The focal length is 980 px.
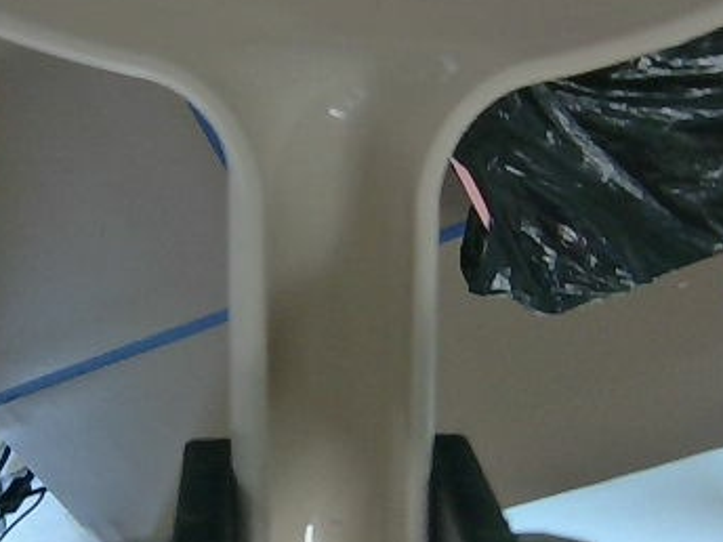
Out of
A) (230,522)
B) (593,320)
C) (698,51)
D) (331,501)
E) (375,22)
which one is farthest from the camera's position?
(593,320)

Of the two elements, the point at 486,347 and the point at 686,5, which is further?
the point at 486,347

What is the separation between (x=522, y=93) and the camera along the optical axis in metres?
0.41

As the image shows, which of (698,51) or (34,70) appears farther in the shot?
(34,70)

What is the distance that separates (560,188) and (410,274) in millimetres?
288

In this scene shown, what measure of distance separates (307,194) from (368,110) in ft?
0.06

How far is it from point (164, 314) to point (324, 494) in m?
0.45

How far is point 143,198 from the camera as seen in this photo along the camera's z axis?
21.09 inches

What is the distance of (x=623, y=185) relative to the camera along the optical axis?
431 millimetres

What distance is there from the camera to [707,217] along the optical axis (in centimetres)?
43.9

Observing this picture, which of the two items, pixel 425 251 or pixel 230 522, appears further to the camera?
pixel 425 251

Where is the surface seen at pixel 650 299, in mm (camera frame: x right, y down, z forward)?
(170, 17, 605)

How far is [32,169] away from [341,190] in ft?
1.33

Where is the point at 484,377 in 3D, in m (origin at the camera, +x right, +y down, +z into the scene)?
(0.077, 0.067, 0.633)

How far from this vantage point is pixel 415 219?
0.15 metres

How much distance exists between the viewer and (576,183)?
1.405ft

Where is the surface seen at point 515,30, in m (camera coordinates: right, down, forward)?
(0.026, -0.041, 0.168)

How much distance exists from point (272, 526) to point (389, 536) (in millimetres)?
18

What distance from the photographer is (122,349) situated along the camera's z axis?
0.60 meters

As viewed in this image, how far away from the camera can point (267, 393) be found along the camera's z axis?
149mm

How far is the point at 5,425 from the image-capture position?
63.3 centimetres

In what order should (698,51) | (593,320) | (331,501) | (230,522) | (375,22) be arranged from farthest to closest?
(593,320)
(698,51)
(375,22)
(331,501)
(230,522)

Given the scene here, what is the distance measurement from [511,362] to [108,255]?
0.845ft
